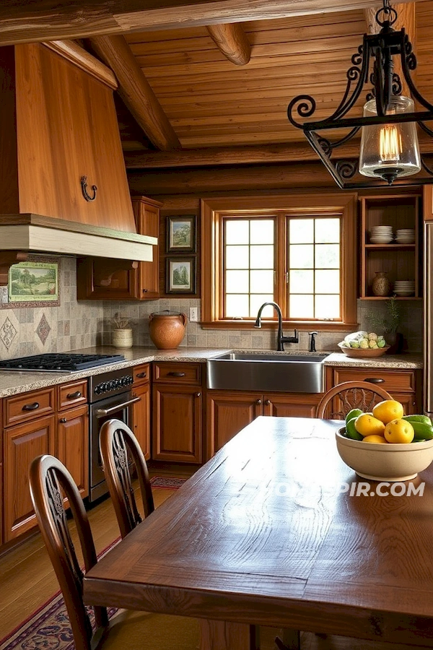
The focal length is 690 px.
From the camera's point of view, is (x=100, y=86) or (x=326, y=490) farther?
(x=100, y=86)

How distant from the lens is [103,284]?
5.55 meters

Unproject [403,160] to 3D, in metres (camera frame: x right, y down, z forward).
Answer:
(0.48, -0.42, 1.77)

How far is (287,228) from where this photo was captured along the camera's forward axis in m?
5.77

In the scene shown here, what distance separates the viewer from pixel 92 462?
440 cm

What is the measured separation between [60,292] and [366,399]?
8.05 feet

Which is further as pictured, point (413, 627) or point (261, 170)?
point (261, 170)

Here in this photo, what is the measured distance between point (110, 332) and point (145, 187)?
130 cm

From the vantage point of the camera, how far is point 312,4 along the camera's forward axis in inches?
107

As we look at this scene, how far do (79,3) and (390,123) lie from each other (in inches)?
73.5

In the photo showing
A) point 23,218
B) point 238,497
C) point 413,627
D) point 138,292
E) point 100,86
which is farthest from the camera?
point 138,292

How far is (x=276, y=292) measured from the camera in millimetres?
5824

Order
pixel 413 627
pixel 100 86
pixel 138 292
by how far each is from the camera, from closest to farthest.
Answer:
pixel 413 627 → pixel 100 86 → pixel 138 292

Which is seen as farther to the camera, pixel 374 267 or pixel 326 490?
pixel 374 267

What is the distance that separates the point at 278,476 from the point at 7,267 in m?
2.22

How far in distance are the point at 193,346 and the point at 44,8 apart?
3.38 meters

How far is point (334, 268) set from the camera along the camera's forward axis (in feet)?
18.7

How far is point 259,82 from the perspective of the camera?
4.99 m

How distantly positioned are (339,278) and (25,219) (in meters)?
2.95

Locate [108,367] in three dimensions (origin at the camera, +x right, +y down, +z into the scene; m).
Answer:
(-0.70, 0.28, 4.50)

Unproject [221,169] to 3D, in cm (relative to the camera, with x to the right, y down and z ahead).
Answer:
(4, -126, 562)

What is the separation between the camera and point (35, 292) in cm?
495

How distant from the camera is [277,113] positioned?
205 inches
